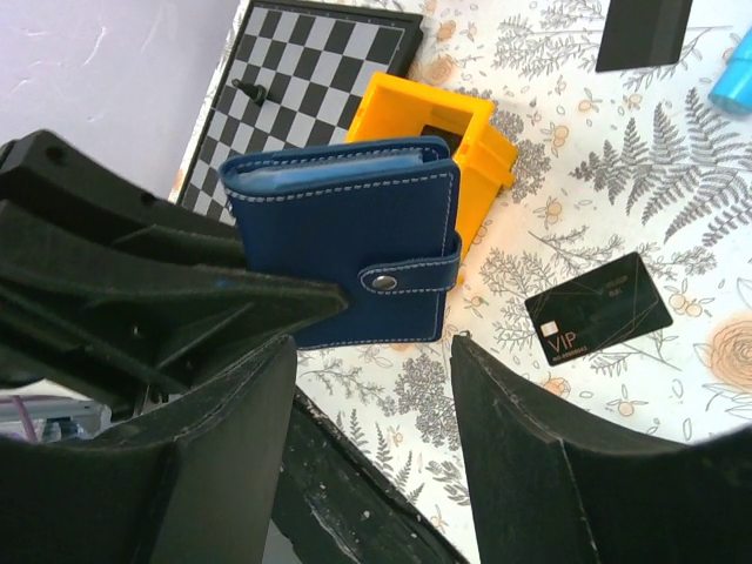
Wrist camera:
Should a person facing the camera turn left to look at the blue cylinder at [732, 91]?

Yes.

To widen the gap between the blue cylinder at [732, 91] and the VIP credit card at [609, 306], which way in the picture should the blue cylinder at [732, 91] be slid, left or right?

Right.

